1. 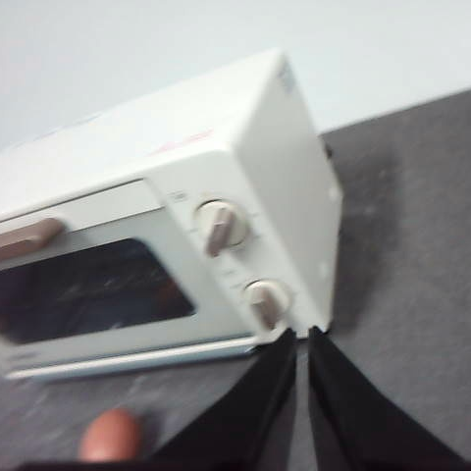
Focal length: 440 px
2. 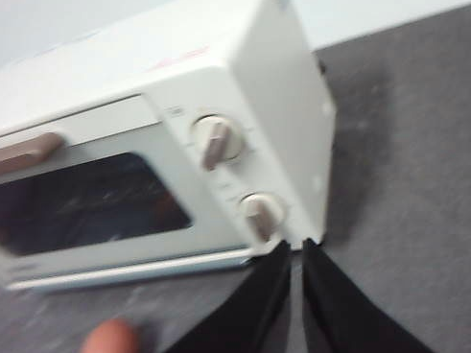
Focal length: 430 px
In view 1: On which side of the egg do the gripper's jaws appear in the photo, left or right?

right

